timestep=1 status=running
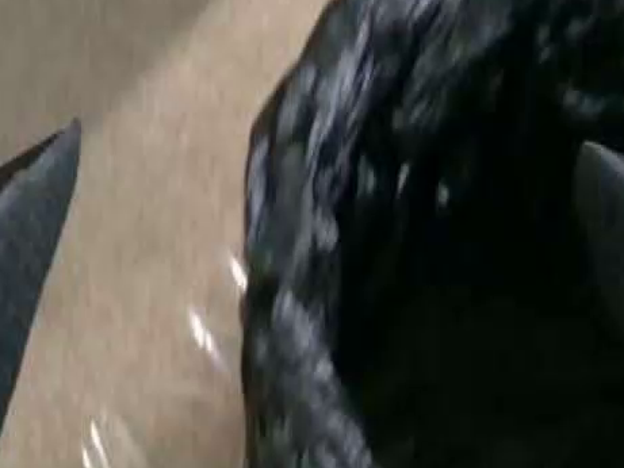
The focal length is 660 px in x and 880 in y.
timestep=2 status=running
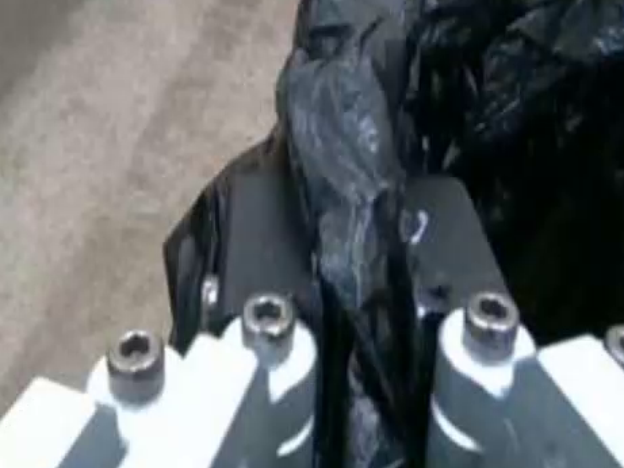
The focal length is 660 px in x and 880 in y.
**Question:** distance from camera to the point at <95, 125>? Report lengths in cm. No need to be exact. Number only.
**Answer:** 67

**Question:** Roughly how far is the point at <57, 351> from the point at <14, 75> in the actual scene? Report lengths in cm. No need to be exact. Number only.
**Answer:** 29

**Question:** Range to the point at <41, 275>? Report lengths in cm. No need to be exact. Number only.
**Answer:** 56

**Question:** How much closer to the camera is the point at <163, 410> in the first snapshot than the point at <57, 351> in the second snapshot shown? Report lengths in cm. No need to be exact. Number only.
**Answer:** 9

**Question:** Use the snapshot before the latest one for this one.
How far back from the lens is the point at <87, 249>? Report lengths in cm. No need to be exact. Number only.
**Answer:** 46

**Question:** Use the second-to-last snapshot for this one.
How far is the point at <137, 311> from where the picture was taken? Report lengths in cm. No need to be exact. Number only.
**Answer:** 46

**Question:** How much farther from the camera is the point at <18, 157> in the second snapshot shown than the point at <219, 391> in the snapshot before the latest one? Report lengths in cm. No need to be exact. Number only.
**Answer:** 18

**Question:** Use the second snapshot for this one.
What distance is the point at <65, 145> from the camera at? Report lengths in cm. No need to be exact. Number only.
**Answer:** 65

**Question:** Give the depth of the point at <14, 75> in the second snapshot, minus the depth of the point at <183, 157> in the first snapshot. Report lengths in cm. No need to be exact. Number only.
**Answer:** 18

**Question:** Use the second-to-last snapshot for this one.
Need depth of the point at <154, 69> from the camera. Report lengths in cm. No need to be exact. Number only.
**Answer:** 54

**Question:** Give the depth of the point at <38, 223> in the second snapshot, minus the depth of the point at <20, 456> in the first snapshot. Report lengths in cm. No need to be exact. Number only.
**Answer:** 19

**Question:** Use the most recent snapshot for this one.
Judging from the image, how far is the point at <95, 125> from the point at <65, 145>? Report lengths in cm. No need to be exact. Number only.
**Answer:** 4

